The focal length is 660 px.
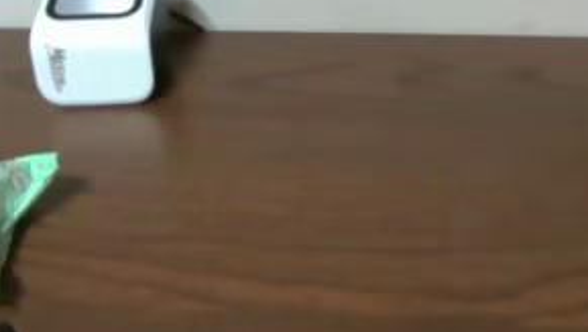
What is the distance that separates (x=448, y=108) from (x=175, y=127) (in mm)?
198

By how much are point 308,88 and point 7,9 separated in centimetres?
32.5

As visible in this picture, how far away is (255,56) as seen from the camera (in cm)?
57.3

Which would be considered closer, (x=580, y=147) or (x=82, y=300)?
(x=82, y=300)

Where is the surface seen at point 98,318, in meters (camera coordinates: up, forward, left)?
(-0.074, 0.333, 0.094)

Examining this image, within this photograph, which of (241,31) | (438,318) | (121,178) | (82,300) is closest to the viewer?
(438,318)

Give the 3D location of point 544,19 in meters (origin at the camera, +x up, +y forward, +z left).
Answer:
(0.130, 0.563, -0.223)

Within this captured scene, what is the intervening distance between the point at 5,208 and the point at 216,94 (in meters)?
0.189

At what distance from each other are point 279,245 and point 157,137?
0.151m

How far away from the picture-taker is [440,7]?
0.573m

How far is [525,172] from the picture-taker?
40.6 centimetres

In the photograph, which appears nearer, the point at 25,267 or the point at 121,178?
the point at 25,267

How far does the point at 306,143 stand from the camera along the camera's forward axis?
45.1 cm

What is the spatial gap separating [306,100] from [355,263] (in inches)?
7.21

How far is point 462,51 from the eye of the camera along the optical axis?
55.7cm

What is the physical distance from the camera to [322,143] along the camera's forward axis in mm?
450

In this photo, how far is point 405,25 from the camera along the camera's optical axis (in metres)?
0.589

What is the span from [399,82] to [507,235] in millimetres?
193

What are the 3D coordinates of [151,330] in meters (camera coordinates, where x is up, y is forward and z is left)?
(-0.078, 0.324, 0.067)

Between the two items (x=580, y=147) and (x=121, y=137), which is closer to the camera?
(x=580, y=147)

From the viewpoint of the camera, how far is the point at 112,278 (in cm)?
35.6

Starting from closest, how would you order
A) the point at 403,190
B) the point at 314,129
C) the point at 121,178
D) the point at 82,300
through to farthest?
the point at 82,300
the point at 403,190
the point at 121,178
the point at 314,129

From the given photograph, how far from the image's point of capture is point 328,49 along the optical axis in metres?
0.577
